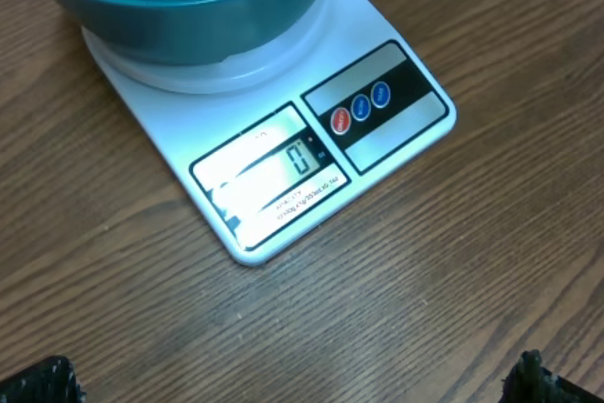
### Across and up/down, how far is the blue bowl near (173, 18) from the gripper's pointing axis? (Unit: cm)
left: 4.8 cm, up: 6.8 cm

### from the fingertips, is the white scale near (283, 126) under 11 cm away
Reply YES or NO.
NO

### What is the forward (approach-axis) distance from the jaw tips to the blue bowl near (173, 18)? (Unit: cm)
11.8 cm

